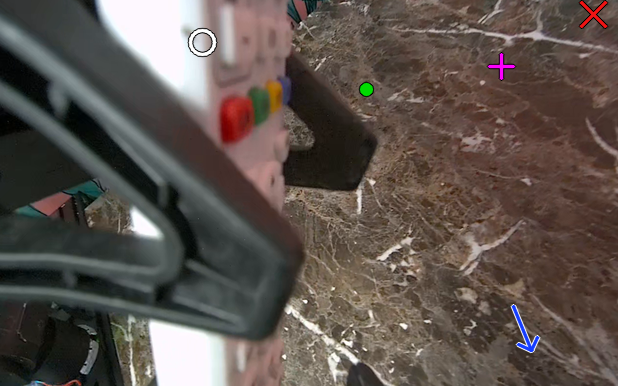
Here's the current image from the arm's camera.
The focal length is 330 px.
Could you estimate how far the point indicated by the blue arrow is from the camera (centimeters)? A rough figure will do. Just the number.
28

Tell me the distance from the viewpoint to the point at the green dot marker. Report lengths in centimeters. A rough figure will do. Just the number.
48

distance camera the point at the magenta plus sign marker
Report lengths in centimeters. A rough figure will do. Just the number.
43

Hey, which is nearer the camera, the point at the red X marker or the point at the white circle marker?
point at the white circle marker

